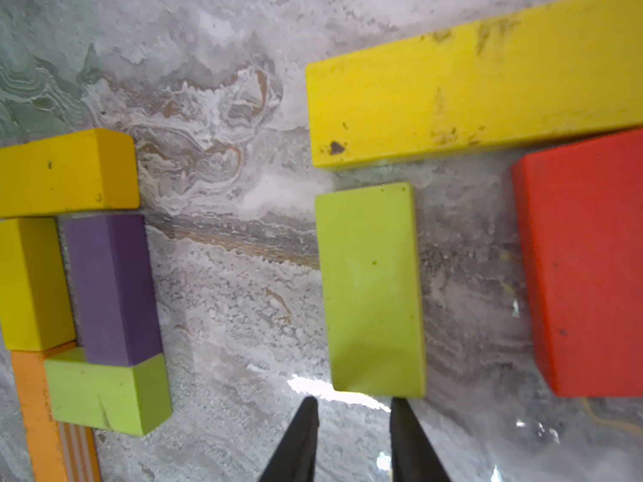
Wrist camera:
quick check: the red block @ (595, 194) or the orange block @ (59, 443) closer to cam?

The red block

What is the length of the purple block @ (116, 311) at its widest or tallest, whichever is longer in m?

0.060 meters

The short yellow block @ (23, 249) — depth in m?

0.134 meters

